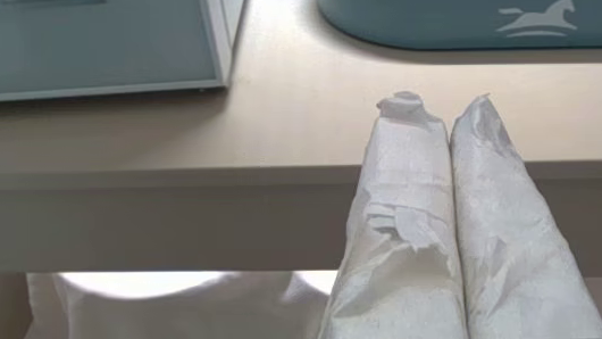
- What's the depth to the spot at (210, 316)?
(a) 74.2 centimeters (b) 31.3 centimeters (c) 48.2 centimeters
- a
- In this picture, how far from the camera is the spot at (177, 315)?
(a) 262.3 centimeters (b) 139.6 centimeters (c) 74.3 centimeters
- c
- For this photo, is the spot at (519, 11) or the spot at (202, 329) closer to the camera?
(a) the spot at (202, 329) (b) the spot at (519, 11)
- b
